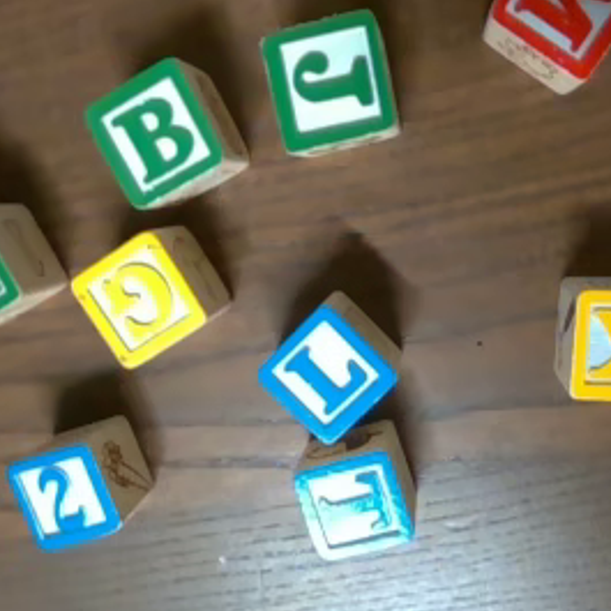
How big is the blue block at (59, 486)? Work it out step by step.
Physical size ~ 3.1 cm
Edges: (44, 452), (84, 543)
Size in pixels = sqrt((84 - 44)**2 + (543 - 452)**2) = 99 px
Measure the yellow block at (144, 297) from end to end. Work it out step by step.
Physical size ~ 3.7 cm
Edges: (98, 327), (205, 259)
Size in pixels = sqrt((205 - 98)**2 + (327 - 259)**2) = 127 px
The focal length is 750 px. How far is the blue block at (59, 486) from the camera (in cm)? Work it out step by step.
Depth = focal length * physical size / size in pixels = 750 * 3.1 / 99 = 23.5 cm
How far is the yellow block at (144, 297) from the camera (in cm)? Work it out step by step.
Depth = focal length * physical size / size in pixels = 750 * 3.7 / 127 = 21.9 cm
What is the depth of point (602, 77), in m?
0.213
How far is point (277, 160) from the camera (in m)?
0.227
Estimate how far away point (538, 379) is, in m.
0.238
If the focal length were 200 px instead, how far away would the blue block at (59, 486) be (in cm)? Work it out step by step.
Depth = focal length * physical size / size in pixels = 200 * 3.1 / 99 = 6.3 cm
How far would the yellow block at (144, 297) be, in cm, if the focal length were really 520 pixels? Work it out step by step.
Depth = focal length * physical size / size in pixels = 520 * 3.7 / 127 = 15.1 cm
